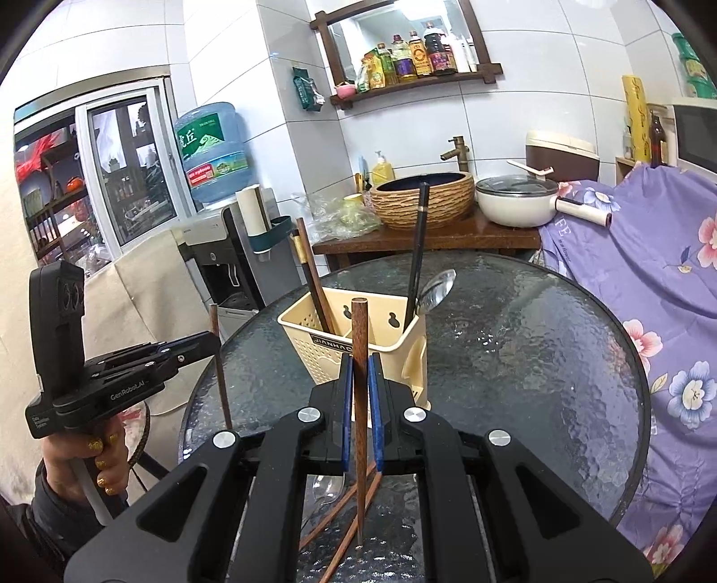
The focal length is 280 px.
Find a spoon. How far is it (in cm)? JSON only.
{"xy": [434, 292], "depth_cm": 22.3}
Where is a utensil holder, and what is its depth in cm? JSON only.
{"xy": [402, 351], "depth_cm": 21.7}
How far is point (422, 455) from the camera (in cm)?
6.4
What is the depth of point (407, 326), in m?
0.247
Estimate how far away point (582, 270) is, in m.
0.552
